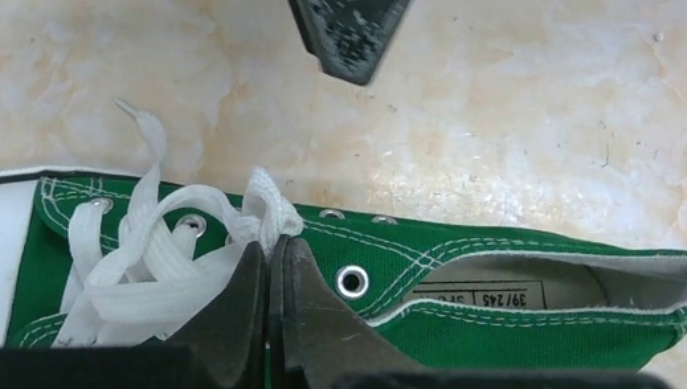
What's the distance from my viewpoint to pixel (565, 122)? 256 mm.
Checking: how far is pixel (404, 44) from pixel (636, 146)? Looks like 107 mm.
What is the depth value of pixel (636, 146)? I'd say 255 mm.
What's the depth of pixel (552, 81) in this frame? 261 mm, roughly.
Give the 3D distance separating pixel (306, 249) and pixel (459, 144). It comes to 126 mm.
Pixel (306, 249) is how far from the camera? 141 mm.
